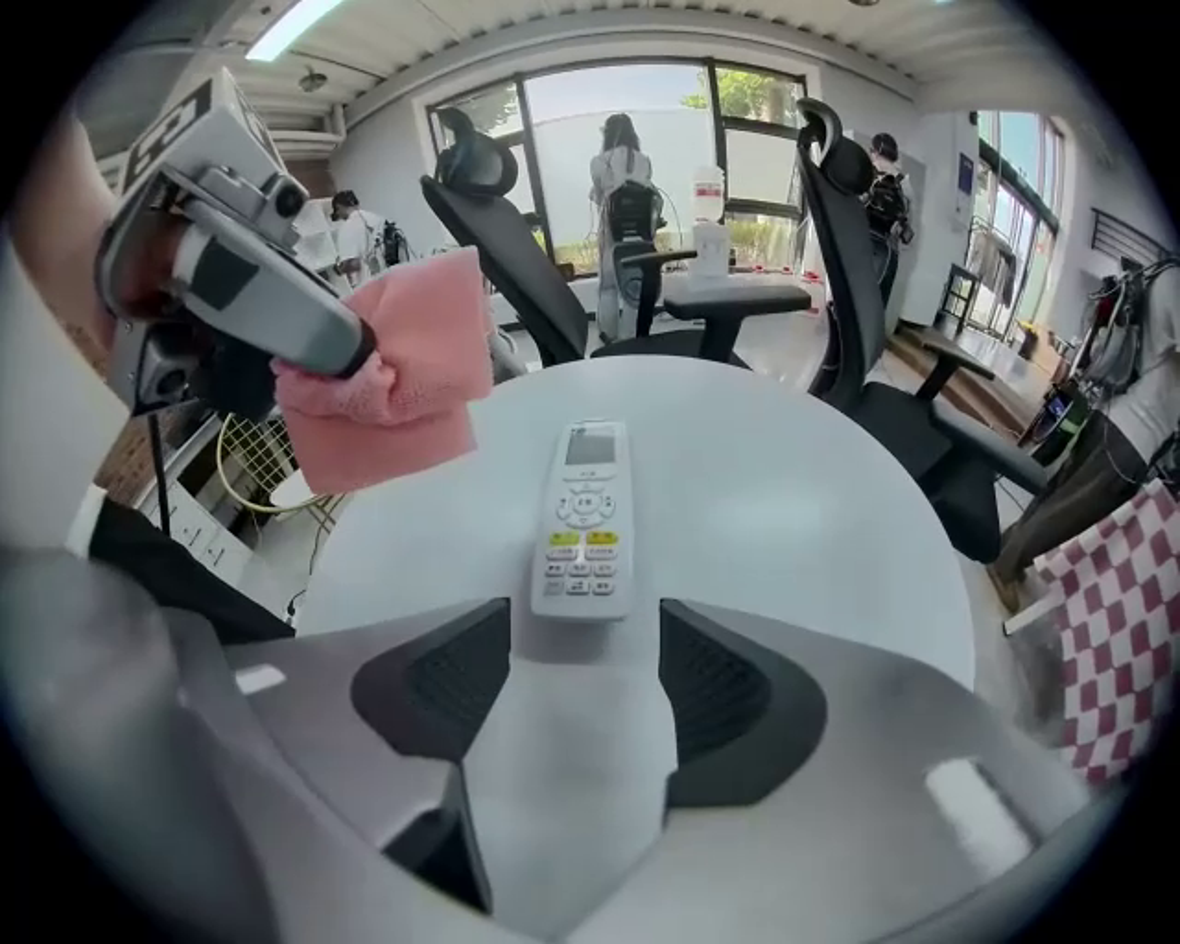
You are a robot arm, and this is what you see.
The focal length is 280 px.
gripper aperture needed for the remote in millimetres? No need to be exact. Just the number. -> 51
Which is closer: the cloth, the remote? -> cloth
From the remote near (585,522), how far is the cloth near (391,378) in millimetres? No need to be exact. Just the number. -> 117
